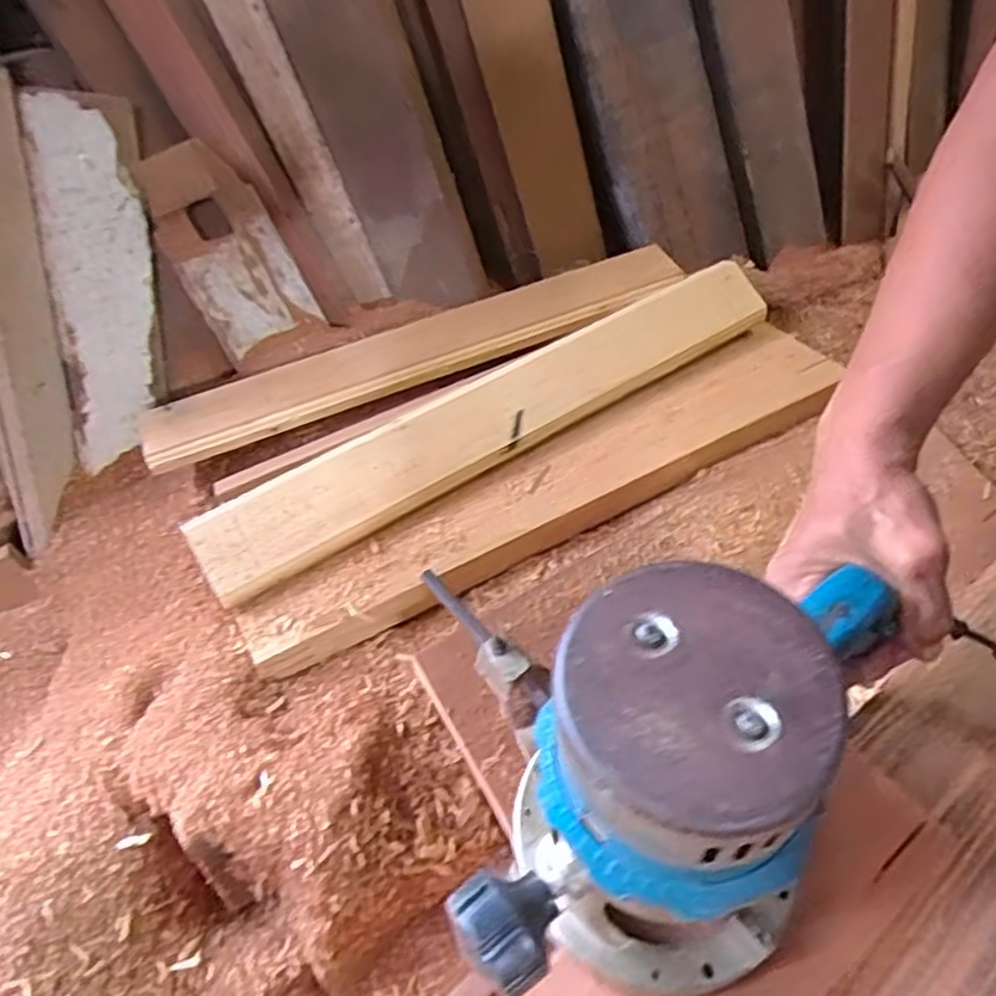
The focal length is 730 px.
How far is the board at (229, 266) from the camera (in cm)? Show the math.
Opposite edges: (167, 148), (275, 337)
True span: about 26.3 cm
Span in the image = sqrt((275 - 167)^2 + (337 - 148)^2) = 218 px
Depth = focal length * true span / span in the image = 730 * 26.3 / 218 = 88.1 cm
